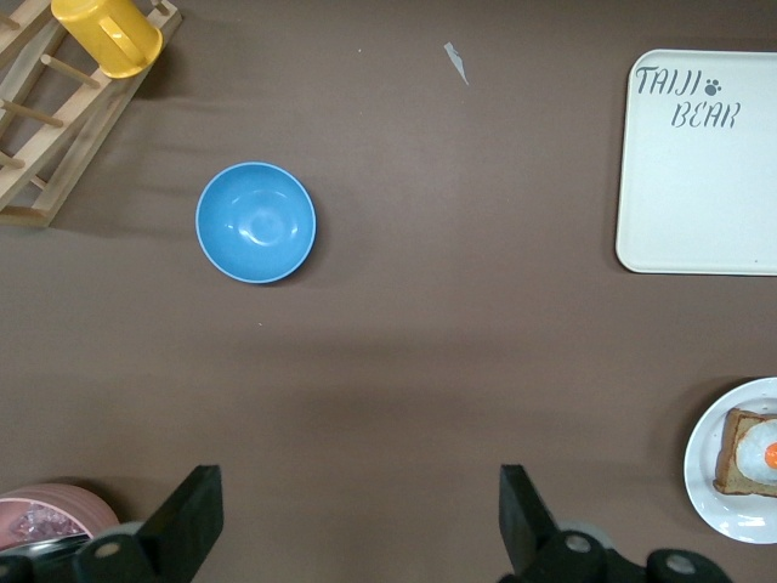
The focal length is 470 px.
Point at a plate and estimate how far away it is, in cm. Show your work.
Pixel: (697, 211)
Edges: (695, 272), (701, 51)
Size in pixels = √((701 - 695)² + (272 - 51)²) = 221 px
True size ≈ 26.5 cm
Distance from the camera = focal length × true size / size in pixels = 470 × 26.5 / 221 = 56.4 cm
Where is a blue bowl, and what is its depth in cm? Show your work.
Pixel: (255, 209)
Edges: (255, 162), (255, 282)
Size in pixels = 282 - 162 = 120 px
True size ≈ 13.6 cm
Distance from the camera = focal length × true size / size in pixels = 470 × 13.6 / 120 = 53.3 cm
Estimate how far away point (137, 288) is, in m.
0.581
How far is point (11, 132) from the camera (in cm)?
55.6
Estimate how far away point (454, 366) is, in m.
0.599
